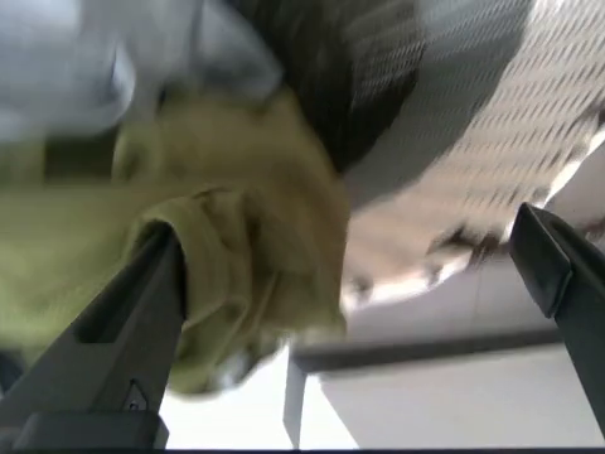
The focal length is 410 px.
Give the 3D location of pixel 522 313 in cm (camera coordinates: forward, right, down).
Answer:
(88.2, 49.5, 19.4)

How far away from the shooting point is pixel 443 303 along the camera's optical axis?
0.813m

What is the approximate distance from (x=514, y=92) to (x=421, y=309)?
522 millimetres

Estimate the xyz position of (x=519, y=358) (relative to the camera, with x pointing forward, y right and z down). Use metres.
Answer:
(0.820, 0.456, 0.276)

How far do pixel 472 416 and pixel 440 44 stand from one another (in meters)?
0.555

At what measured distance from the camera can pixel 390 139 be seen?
0.522m

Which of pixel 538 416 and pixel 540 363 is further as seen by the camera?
pixel 540 363

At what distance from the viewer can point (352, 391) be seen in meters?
0.661

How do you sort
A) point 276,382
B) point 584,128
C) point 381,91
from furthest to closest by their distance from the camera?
1. point 276,382
2. point 381,91
3. point 584,128

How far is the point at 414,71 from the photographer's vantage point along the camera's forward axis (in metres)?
0.532

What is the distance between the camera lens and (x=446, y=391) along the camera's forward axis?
2.255 ft

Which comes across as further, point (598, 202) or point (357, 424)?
point (598, 202)

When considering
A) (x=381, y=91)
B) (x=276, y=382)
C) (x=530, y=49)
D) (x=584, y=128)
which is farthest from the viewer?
(x=276, y=382)

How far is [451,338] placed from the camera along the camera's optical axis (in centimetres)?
83.5

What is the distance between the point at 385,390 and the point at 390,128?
0.427 meters

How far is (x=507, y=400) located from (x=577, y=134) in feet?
1.896

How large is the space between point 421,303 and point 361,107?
421 mm

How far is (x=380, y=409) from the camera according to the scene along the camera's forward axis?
2.041 feet

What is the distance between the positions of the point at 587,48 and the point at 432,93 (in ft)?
0.624

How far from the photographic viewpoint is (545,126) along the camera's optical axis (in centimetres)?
29.6

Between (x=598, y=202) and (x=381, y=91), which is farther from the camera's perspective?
(x=598, y=202)

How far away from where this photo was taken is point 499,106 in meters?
0.368

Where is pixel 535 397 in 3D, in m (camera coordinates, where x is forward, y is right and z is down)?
(0.694, 0.415, 0.305)
